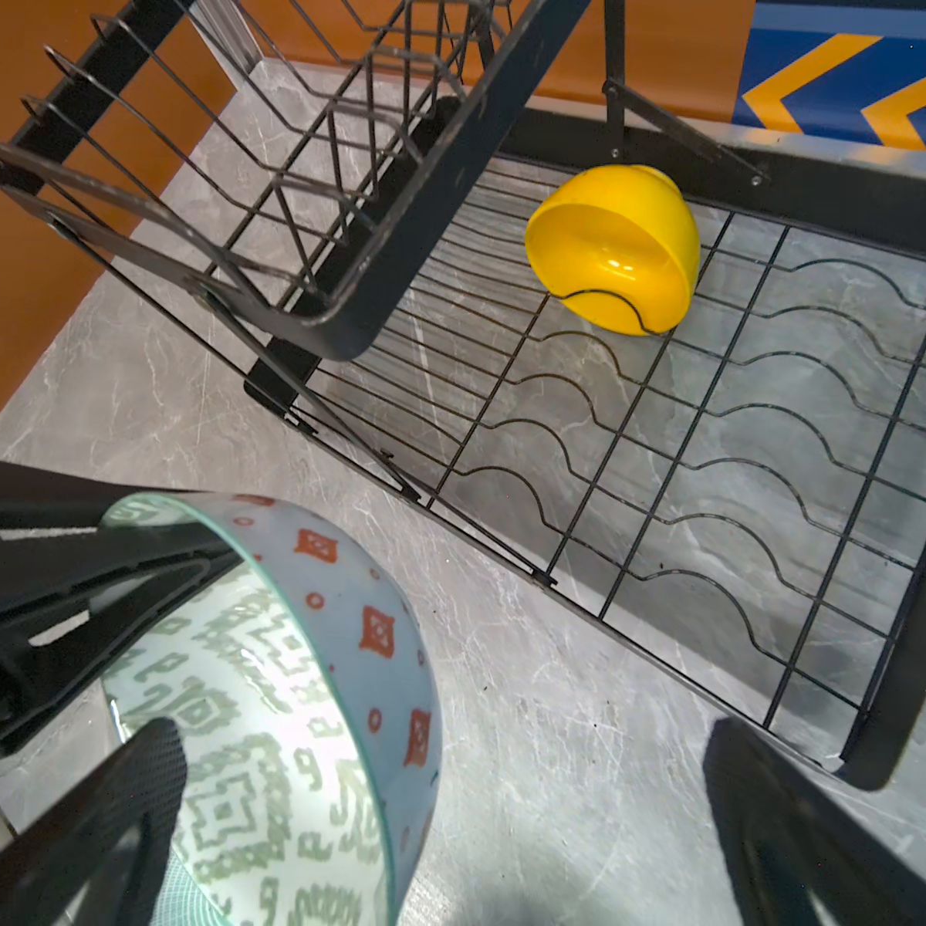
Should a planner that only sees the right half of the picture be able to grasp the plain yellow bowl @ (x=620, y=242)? Yes
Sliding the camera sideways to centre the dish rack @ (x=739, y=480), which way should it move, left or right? Right
